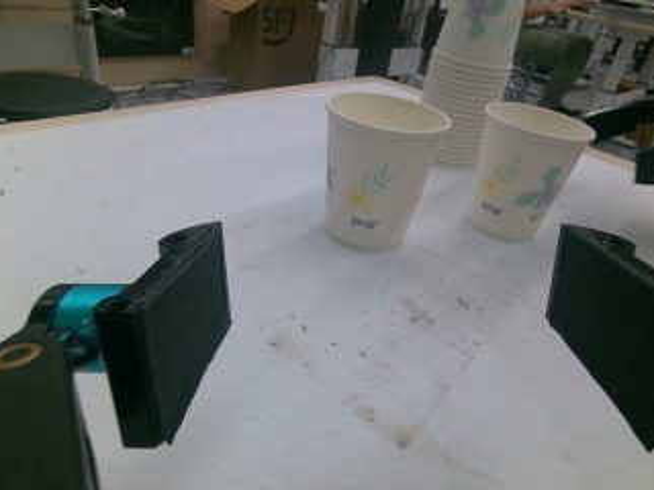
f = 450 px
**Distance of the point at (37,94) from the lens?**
~40.7in

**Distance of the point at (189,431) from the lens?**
~6.4in

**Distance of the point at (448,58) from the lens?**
~14.6in

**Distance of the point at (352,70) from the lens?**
~86.1in

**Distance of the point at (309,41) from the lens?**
~99.1in

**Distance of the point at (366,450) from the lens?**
~6.5in

